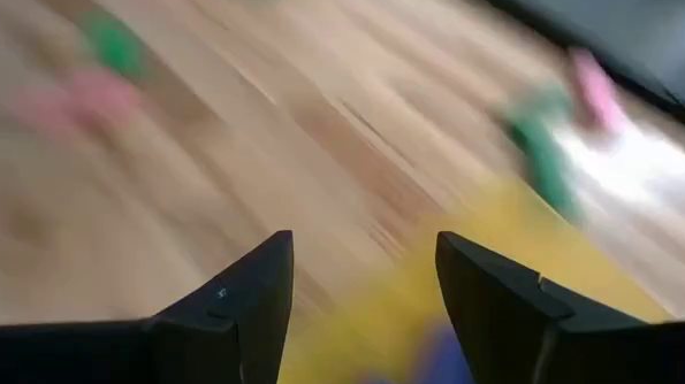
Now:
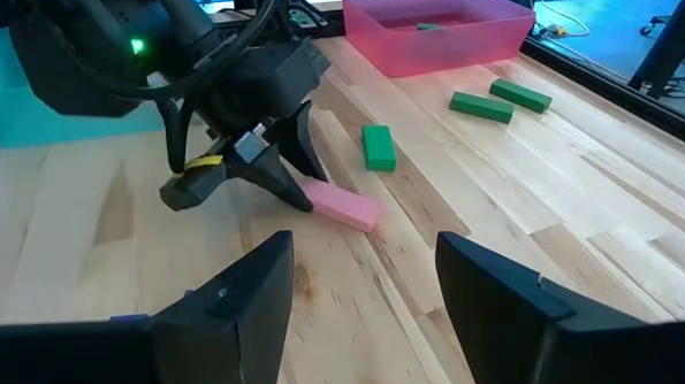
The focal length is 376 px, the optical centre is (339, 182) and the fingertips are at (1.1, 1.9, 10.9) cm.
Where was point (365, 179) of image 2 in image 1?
[95, 71]
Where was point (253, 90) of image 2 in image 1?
out of view
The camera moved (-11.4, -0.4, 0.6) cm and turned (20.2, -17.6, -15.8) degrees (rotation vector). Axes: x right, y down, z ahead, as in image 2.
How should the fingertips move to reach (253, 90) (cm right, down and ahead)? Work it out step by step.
In image 1: out of view, so can't triangulate
Depth ~ 25.2 cm
Right of the camera = (x - centre x) * depth / focal length = (253 - 339) * 25.2 / 376 = -5.8 cm
Down from the camera = (y - centre y) * depth / focal length = (90 - 182) * 25.2 / 376 = -6.2 cm
From the fingertips = (right, down, depth) - fingertips = (-5.8, -6.2, 25.2) - (1.1, 1.9, 10.9) = (-6.9, -8.1, 14.3) cm
Would the fingertips close on that exact spot? no
